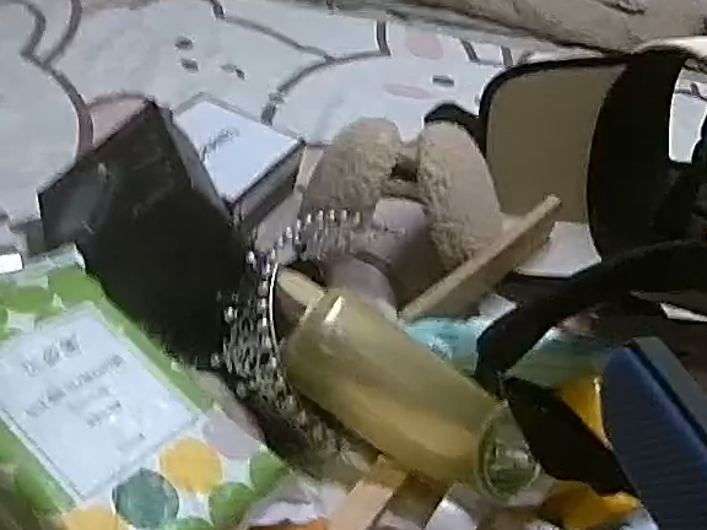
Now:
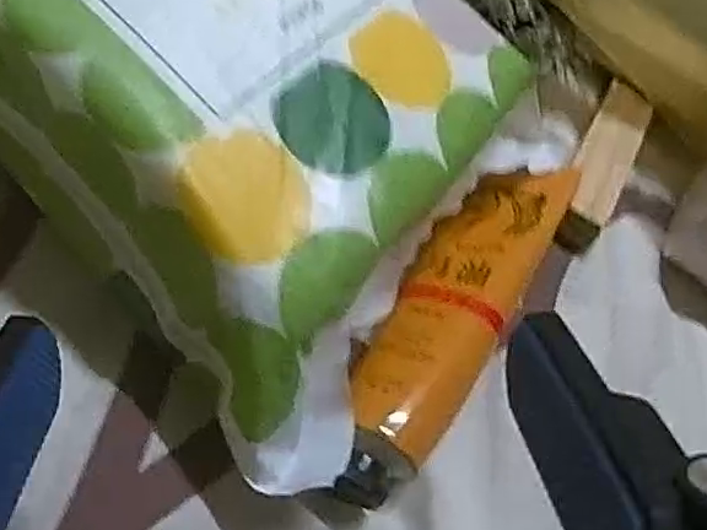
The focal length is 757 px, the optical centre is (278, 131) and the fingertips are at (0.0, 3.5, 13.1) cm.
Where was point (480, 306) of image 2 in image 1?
out of view
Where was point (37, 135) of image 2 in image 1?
out of view
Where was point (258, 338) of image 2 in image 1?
out of view
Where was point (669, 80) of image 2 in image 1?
[417, 454]
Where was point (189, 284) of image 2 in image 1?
out of view
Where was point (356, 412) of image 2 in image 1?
out of view
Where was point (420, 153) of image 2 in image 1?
[195, 518]
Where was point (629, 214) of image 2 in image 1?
out of view
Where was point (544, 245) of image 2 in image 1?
out of view
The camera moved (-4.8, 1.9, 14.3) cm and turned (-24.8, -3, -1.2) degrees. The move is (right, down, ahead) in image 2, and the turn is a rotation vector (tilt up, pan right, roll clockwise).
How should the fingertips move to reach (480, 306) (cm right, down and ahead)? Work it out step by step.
Match in image 1: out of view, so can't triangulate
Estimated depth ≈ 17.3 cm
Right of the camera ≈ 4.8 cm
Down from the camera ≈ 4.2 cm
Offset = (right, down, depth) − fingertips = (4.8, 4.2, 17.3) − (0.0, 3.5, 13.1) = (4.8, 0.7, 4.2) cm
Is that point where the fingertips would close? no
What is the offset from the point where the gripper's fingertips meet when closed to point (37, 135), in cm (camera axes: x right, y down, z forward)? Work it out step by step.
Match in image 1: out of view, so can't triangulate
Estimated depth ≈ 14.8 cm
Right of the camera ≈ -4.9 cm
Down from the camera ≈ 0.1 cm
Offset = (right, down, depth) − fingertips = (-4.9, 0.1, 14.8) − (0.0, 3.5, 13.1) = (-4.9, -3.4, 1.7) cm
Is that point where the fingertips would close? no
